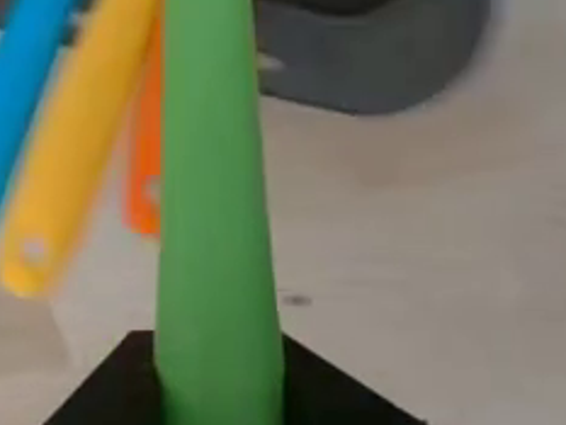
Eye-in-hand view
Checking: how far is the green utensil near (x=207, y=224) from my camera right now (centimetres)? Roughly is fine.

Looks like 9 cm.

So how far is the green utensil near (x=207, y=224) from pixel (x=499, y=151) (centimetres)? Roughly is fine.

Roughly 19 cm.

Has pixel (x=499, y=151) got more than 60 cm of space between it and the camera? Yes or no?

No

